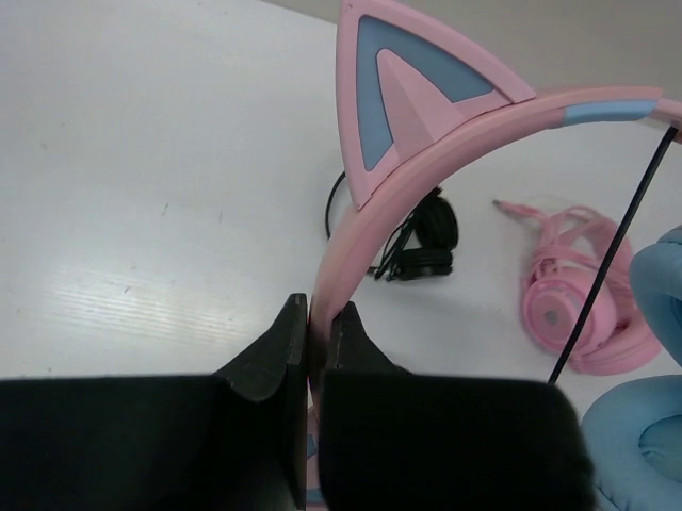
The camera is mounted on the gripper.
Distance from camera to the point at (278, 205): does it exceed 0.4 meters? Yes
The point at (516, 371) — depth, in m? 0.543 meters
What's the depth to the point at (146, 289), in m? 0.473 meters
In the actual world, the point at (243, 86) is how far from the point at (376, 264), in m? 0.290 meters
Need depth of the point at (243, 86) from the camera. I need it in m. 0.544 meters
